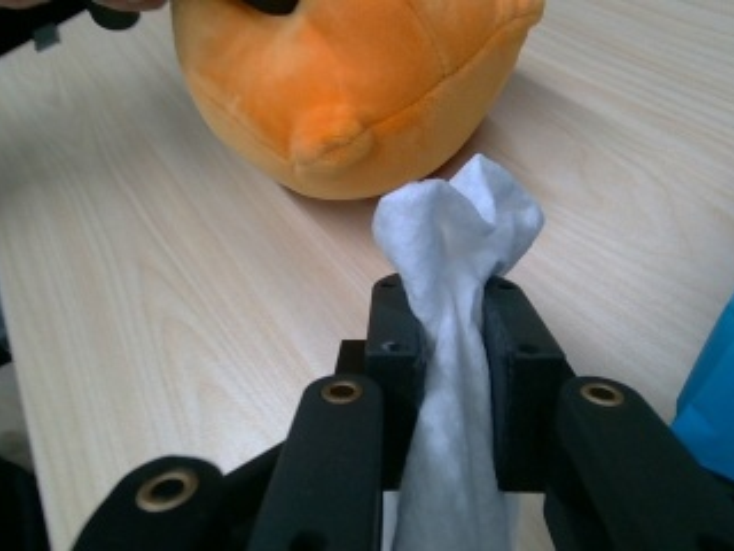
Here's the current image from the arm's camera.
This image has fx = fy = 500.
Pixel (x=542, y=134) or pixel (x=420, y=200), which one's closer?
pixel (x=420, y=200)
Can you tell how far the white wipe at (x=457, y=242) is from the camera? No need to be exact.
96 millimeters
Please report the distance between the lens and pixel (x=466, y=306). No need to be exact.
93 millimeters
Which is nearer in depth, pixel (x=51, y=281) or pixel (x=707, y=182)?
pixel (x=707, y=182)
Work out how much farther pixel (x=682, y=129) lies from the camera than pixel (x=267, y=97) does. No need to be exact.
30 millimeters
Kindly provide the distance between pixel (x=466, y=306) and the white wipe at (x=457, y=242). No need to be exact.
13 millimeters
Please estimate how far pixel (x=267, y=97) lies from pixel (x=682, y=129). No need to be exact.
168 millimeters
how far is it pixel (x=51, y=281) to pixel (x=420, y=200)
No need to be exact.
240 millimeters
